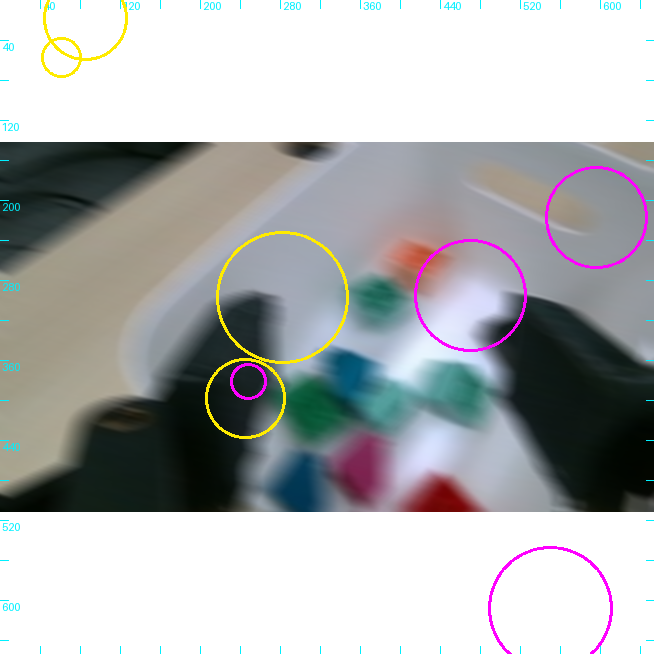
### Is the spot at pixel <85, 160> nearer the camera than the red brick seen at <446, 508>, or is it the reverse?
Closer: the red brick seen at <446, 508>

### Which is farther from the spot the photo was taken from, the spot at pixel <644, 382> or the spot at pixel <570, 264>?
I think the spot at pixel <570, 264>.

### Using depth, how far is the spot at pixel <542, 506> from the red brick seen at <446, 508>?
0.091 meters or so.

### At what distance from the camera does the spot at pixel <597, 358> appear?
Roughly 0.075 meters from the viewpoint.

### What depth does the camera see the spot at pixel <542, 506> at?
It's roughly 0.200 meters from the lens.

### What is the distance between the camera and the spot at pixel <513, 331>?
I'd say 0.101 meters.

